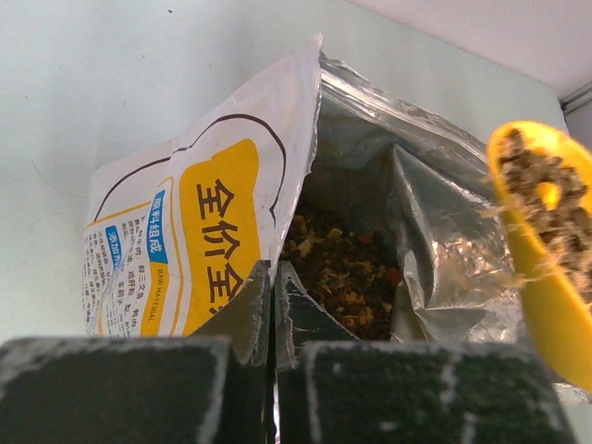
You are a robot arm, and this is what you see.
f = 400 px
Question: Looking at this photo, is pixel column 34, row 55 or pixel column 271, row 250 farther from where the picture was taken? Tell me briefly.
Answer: pixel column 34, row 55

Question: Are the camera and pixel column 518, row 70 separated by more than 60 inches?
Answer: Nope

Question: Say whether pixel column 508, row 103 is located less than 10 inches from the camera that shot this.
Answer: Nope

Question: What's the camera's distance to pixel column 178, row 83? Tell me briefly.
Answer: Looks like 17.4 inches.

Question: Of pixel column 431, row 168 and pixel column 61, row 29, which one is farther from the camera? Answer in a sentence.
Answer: Pixel column 61, row 29 is the farther one.

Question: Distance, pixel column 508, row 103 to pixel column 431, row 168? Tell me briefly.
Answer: Best guess: 26.1 inches.

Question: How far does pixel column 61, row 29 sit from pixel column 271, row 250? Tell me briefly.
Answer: roughly 16.3 inches

